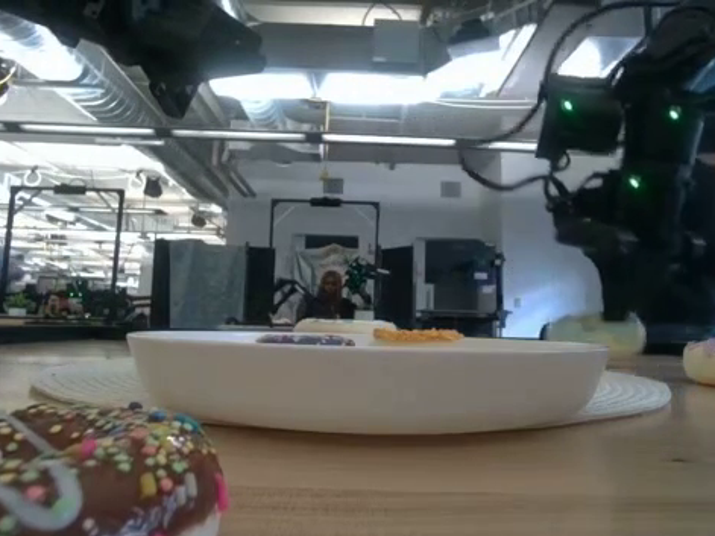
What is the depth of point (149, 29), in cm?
30.2
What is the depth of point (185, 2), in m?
0.316
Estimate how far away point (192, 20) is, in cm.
31.4
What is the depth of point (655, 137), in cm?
41.5
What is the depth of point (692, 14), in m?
0.404
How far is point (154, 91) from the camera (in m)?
0.385
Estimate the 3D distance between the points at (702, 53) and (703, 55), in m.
0.002
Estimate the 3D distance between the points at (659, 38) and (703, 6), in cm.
4.4
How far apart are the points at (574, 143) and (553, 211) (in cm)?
6.6
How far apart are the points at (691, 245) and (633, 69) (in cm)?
17.6
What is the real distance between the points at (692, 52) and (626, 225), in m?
0.153
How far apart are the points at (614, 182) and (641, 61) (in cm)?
10.2
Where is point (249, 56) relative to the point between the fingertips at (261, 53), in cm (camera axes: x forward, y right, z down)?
0.8, -1.0, -0.2
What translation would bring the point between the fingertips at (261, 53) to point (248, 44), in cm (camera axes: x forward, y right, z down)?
-1.4, -0.6, 0.0
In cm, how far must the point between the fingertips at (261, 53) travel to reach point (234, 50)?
2.0
